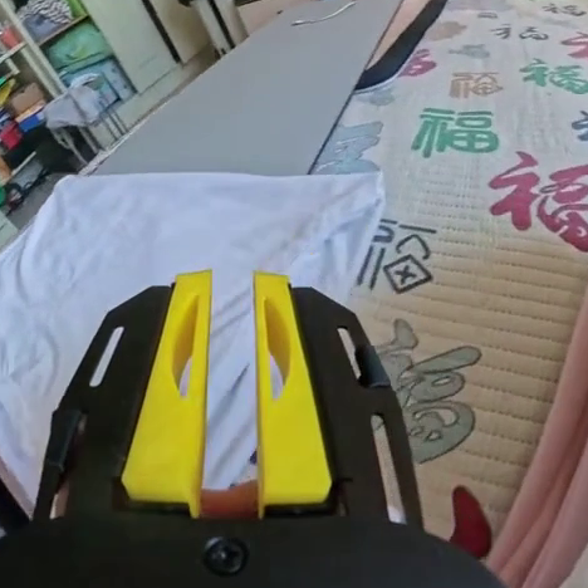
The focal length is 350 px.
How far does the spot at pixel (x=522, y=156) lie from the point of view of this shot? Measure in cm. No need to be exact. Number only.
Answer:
36
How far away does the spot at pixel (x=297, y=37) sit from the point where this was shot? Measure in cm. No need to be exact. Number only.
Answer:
87
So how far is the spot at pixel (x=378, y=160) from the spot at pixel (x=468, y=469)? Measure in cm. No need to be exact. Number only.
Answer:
35
